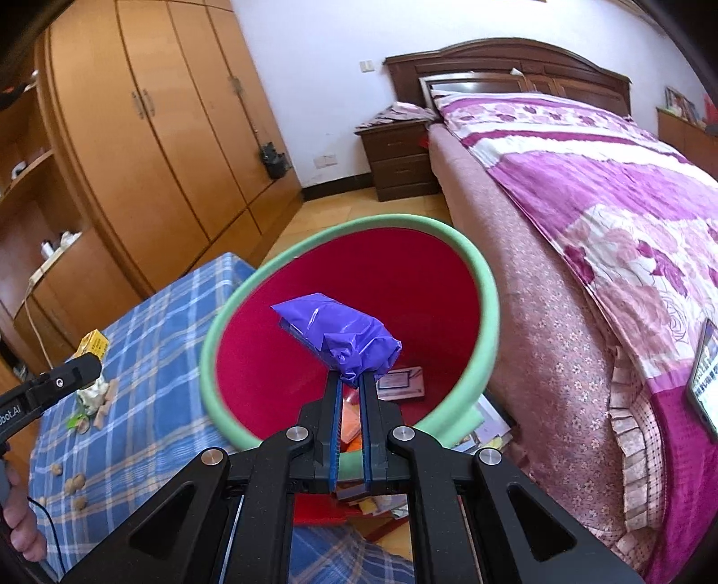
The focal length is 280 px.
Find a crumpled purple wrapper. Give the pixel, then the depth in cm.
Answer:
(337,337), 11.9 cm

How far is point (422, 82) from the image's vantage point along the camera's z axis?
4.382ft

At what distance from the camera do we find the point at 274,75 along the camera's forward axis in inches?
57.50

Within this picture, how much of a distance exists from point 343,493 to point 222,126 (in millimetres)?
1678

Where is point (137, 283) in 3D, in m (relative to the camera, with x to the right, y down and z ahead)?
(-0.801, -0.089, 0.799)

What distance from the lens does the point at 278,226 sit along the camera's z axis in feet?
5.83

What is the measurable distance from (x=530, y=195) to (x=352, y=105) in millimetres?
1727

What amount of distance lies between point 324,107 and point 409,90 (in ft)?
2.06

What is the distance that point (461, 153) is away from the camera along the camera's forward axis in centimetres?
85.9

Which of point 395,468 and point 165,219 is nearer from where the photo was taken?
point 395,468

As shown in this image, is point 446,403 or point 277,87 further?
point 277,87

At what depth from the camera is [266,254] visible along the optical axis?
5.350 feet

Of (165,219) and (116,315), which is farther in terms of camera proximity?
(165,219)

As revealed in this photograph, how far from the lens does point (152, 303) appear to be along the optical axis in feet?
1.33

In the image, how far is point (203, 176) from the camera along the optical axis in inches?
42.74

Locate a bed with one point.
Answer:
(605, 202)

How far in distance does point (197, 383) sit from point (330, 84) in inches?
82.59

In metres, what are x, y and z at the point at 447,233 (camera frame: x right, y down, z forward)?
(0.080, -0.062, 0.218)

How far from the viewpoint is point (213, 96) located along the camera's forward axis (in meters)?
1.06
